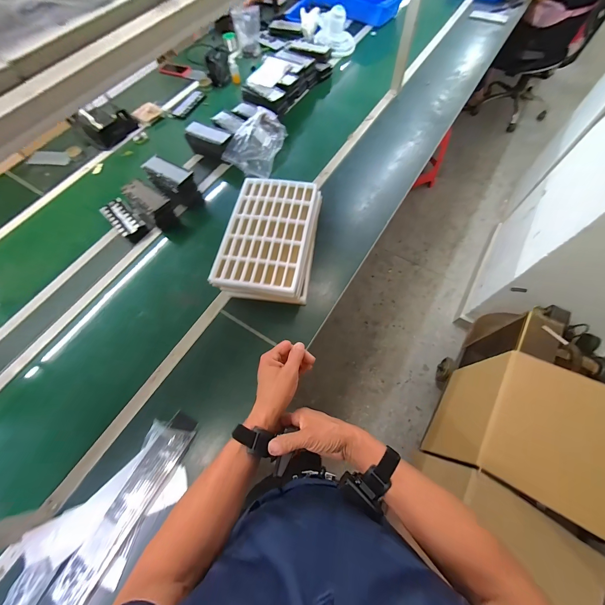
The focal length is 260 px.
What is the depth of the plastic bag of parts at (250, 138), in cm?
111.8
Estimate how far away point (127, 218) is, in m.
0.983
